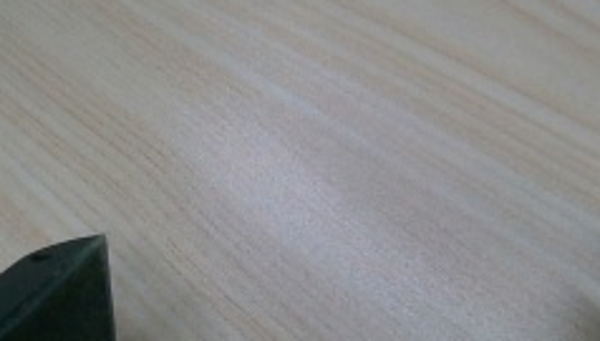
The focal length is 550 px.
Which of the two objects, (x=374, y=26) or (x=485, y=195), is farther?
(x=374, y=26)

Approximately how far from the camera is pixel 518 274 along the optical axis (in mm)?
103

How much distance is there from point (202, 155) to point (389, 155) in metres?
0.04

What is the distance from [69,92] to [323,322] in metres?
0.08

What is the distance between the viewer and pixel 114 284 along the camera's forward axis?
0.10 meters

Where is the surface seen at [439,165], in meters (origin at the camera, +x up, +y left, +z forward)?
(0.001, -0.030, 0.116)

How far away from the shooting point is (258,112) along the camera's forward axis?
0.12 metres

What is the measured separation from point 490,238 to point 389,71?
0.05 m

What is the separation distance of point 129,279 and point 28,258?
3.2 cm

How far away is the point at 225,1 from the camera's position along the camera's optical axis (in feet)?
0.47

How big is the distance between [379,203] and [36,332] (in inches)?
2.72

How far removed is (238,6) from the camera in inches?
5.62

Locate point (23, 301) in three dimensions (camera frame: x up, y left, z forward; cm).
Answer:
(-1.5, 3.1, 6.1)

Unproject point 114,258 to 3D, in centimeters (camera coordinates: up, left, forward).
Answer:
(-1.7, 3.6, 10.6)

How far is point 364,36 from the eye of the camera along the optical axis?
0.14 m

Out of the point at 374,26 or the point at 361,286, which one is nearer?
the point at 361,286

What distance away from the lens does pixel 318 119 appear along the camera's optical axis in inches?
4.85

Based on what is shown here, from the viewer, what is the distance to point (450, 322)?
9.8cm

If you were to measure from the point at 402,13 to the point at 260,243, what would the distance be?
0.233ft

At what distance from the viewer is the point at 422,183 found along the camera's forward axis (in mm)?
114
